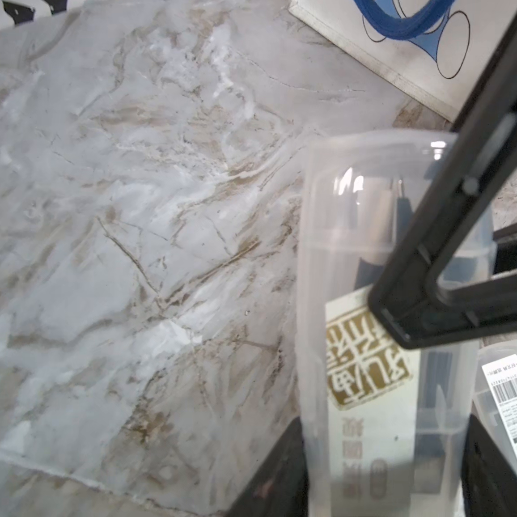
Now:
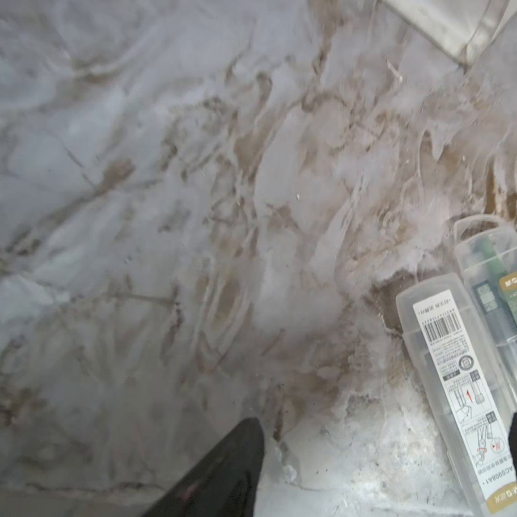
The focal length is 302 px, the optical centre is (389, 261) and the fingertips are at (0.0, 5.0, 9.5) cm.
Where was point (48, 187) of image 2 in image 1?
[200, 255]
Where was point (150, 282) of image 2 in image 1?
[262, 331]
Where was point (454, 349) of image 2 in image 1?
out of view
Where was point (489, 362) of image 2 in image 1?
out of view
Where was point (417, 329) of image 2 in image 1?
[486, 390]
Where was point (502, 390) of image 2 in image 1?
out of view
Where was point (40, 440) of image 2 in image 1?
[163, 460]
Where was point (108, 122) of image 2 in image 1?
[247, 210]
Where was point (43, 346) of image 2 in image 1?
[177, 378]
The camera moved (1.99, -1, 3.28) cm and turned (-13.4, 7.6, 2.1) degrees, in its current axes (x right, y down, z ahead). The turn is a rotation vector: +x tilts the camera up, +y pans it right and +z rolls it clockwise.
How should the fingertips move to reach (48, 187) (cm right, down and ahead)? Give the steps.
Same point in image 1: (200, 255)
Lens distortion: small
Without the rotation = (200, 255) rotated by (13.4, -7.6, -2.1) degrees = (130, 187)
Disparity in x = 130 − 48 = 82 px
Pixels from centre = 130 − 389 = -259 px
Depth = (focal length × move right − pixels from centre × move ahead) / disparity = (302 × 1.99 − (-259) × 3.28) / 82 = (600.98 − (-849.52)) / 82 = 1450.5 / 82 = 17.7 cm
Right of the camera = (x − centre x) × depth / focal length = (48 − 389) × 17.7 / 302 = -20.0 cm
Down from the camera = (y − centre y) × depth / focal length = (187 − 261) × 17.7 / 302 = -4.3 cm
Offset = (right, down, depth) − fingertips = (-20.0, -4.3, 17.7) − (0.0, 5.0, 9.5) = (-20.0, -9.3, 8.2) cm
Would closing now pinch that exact spot? no
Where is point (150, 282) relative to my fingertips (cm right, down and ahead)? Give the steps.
Same point in image 1: (262, 331)
Lens distortion: small
Without the rotation = (262, 331) rotated by (13.4, -7.6, -2.1) degrees = (218, 267)
Disparity in x = 218 − 150 = 68 px
Pixels from centre = 218 − 389 = -171 px
Depth = (focal length × move right − pixels from centre × move ahead) / disparity = (302 × 1.99 − (-171) × 3.28) / 68 = (600.98 − (-560.88)) / 68 = 1161.86 / 68 = 17.1 cm
Right of the camera = (x − centre x) × depth / focal length = (150 − 389) × 17.1 / 302 = -13.5 cm
Down from the camera = (y − centre y) × depth / focal length = (282 − 261) × 17.1 / 302 = 1.2 cm
Offset = (right, down, depth) − fingertips = (-13.5, 1.2, 17.1) − (0.0, 5.0, 9.5) = (-13.5, -3.8, 7.6) cm
Would closing now pinch that exact spot? no
